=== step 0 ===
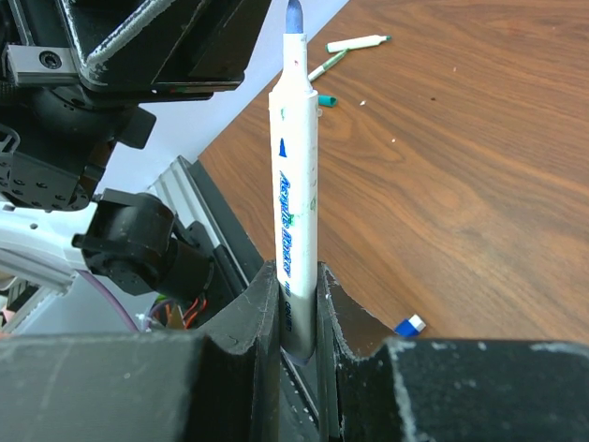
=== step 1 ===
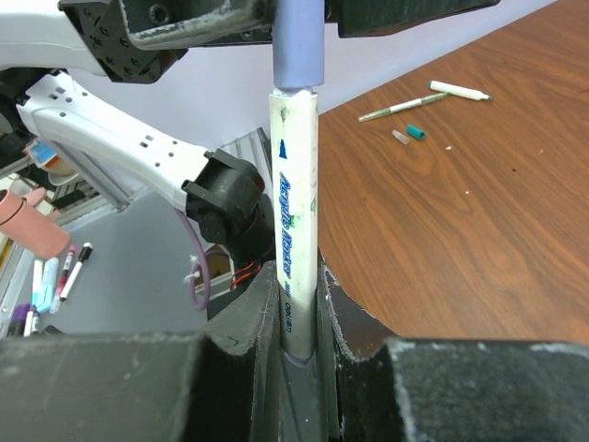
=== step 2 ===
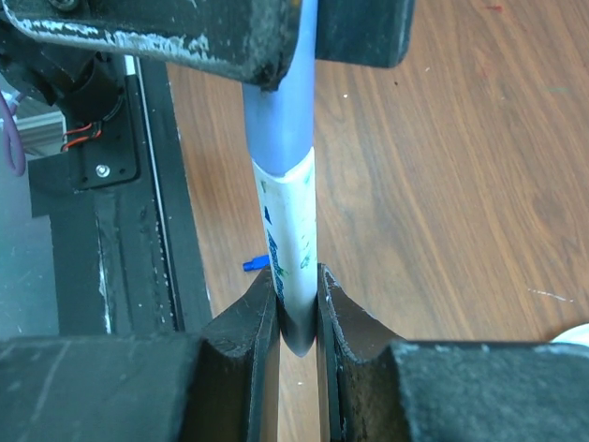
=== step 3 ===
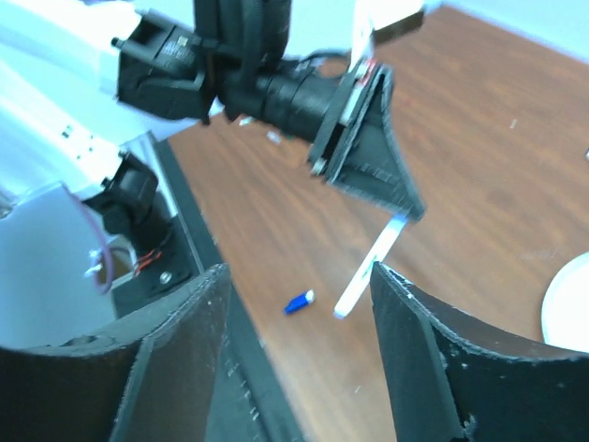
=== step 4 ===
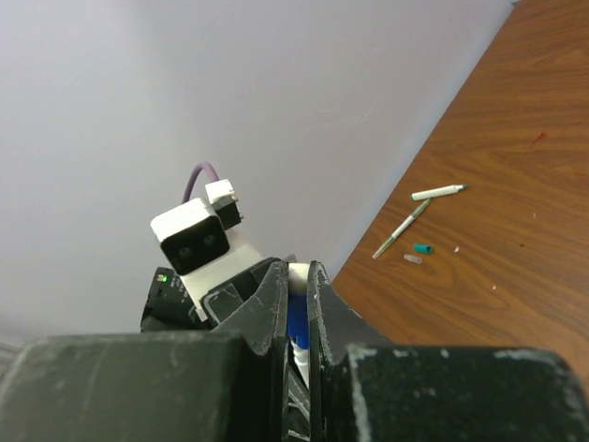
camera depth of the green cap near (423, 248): 56.6 cm
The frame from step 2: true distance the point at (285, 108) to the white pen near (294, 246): 3.8 cm
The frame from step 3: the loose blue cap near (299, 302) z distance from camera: 45.2 cm
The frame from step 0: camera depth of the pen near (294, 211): 10.0 cm
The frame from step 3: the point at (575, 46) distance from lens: 63.7 cm
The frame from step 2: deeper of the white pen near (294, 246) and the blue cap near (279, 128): The white pen
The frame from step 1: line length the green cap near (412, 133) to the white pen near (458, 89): 10.7 cm
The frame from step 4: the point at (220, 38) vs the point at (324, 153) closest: The point at (220, 38)
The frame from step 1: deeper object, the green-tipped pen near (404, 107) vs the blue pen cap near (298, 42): The green-tipped pen
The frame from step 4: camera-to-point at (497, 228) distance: 48.2 cm
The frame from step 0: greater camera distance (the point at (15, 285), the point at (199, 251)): The point at (15, 285)
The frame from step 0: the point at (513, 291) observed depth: 25.7 cm
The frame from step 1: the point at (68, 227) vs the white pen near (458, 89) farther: The point at (68, 227)
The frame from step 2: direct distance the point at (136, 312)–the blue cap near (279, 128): 35.2 cm
